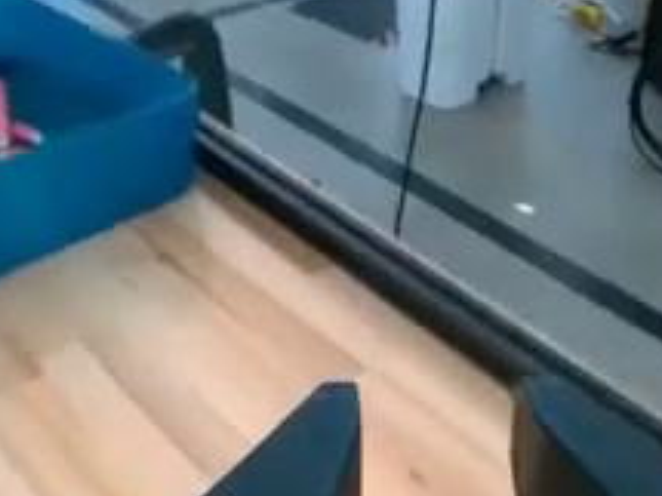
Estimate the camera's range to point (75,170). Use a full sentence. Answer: The distance between the lens and point (75,170) is 0.53 metres.
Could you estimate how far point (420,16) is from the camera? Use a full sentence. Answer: Point (420,16) is at a depth of 2.51 metres.
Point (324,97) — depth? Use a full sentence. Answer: Relative to the camera, point (324,97) sits at a depth of 2.62 metres.
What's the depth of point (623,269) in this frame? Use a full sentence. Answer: In camera coordinates, point (623,269) has a depth of 1.94 metres.
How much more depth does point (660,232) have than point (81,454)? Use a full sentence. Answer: Subtracting the depth of point (81,454) from that of point (660,232) gives 1.61 metres.
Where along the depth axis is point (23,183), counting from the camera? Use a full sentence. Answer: From the lens, point (23,183) is about 0.51 metres away.
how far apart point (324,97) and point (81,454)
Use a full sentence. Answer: The real-world distance between point (324,97) and point (81,454) is approximately 2.25 metres.
